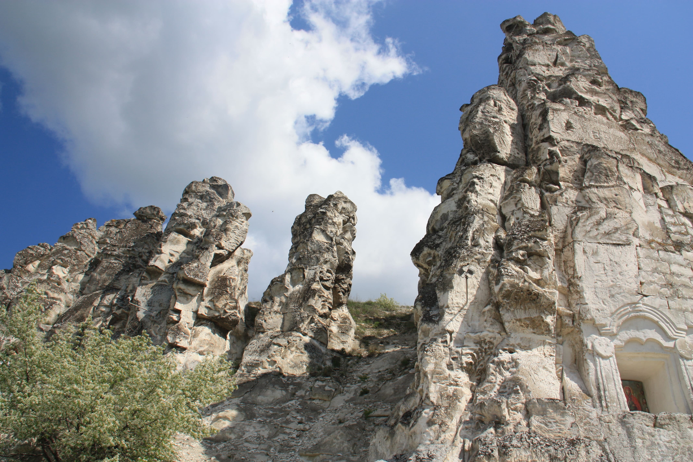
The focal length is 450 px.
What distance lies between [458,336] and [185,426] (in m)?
5.56

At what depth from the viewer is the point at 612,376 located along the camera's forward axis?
8.33 meters

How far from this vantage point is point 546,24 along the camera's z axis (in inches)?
701

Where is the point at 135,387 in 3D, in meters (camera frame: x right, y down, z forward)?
(-3.95, 2.93, 8.32)

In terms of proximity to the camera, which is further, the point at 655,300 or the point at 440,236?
the point at 440,236

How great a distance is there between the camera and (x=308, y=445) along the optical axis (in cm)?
1038

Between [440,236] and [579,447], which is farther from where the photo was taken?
[440,236]

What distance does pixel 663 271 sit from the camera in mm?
9680

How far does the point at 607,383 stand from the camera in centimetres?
826

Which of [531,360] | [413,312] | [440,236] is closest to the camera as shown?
[531,360]

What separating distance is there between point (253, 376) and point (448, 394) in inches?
244

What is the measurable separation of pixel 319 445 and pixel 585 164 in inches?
375

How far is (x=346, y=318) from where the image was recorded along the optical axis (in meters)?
15.8

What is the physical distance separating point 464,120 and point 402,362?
25.5 feet

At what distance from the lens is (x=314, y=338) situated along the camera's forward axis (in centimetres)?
1370

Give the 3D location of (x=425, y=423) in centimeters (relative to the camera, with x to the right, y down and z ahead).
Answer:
(141, 342, 791)

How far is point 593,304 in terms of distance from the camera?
909cm

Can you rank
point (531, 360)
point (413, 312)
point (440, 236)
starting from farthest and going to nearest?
1. point (413, 312)
2. point (440, 236)
3. point (531, 360)

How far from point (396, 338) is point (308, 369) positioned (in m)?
4.29

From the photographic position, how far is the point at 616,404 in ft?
26.4

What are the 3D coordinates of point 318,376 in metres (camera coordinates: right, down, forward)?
(-0.81, 4.19, 12.85)

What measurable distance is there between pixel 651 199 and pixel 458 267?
5517 mm

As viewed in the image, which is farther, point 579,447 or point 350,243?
point 350,243
